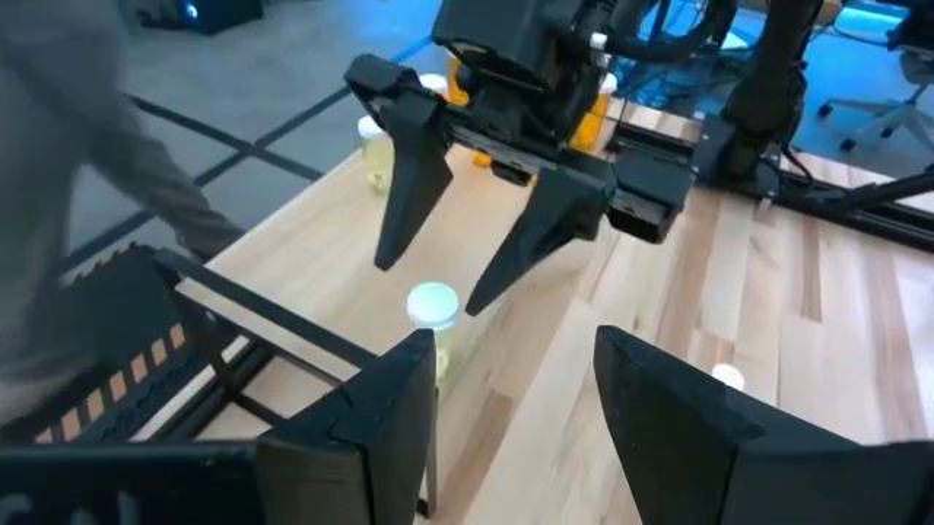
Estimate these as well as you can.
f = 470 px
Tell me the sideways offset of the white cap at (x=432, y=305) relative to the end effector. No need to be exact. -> left: 30 mm
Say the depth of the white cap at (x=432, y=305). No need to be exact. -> 240 mm
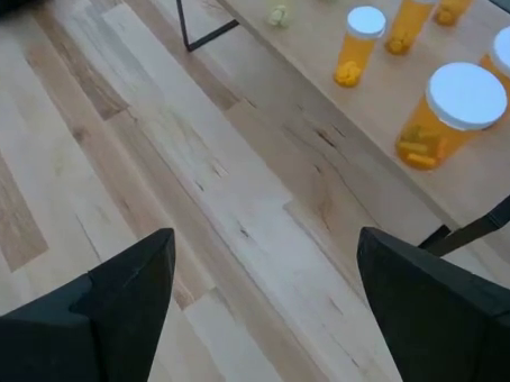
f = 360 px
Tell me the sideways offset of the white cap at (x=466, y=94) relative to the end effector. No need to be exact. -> right: 128 mm
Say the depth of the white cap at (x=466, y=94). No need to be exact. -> 216 mm
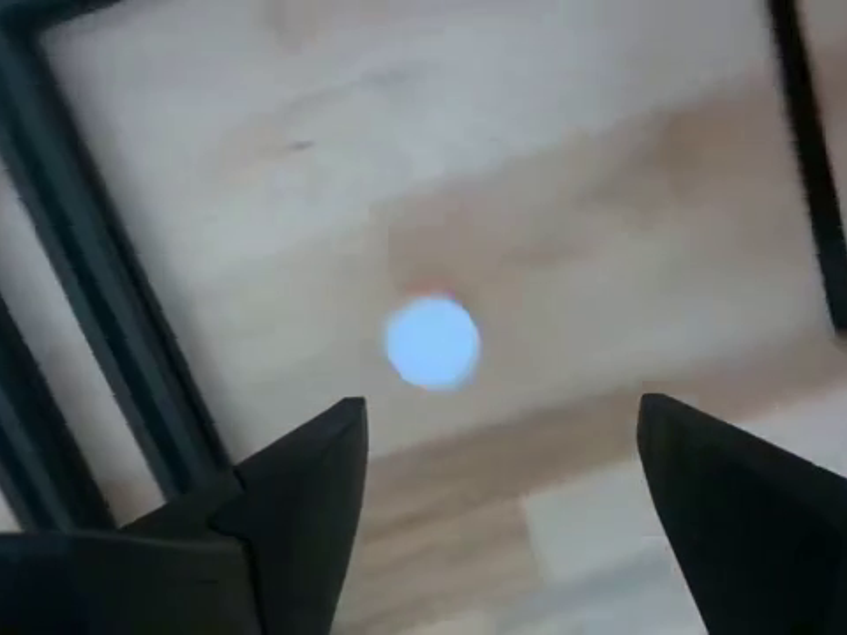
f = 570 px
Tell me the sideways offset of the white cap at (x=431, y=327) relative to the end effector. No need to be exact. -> left: 16 mm
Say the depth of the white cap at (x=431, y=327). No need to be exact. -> 161 mm
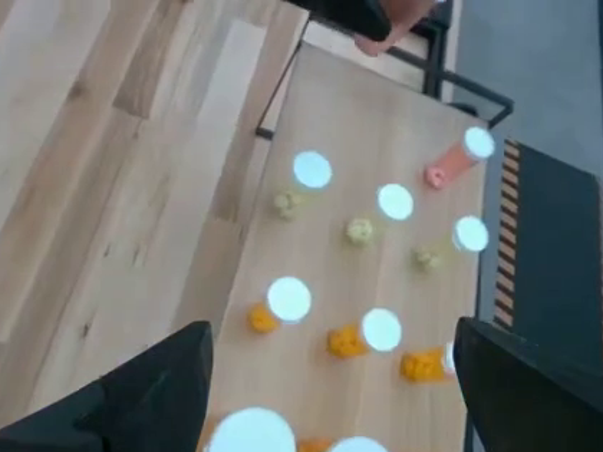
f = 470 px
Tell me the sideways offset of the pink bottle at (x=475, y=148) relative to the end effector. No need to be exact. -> right: 129 mm
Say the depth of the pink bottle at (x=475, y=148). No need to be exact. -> 350 mm
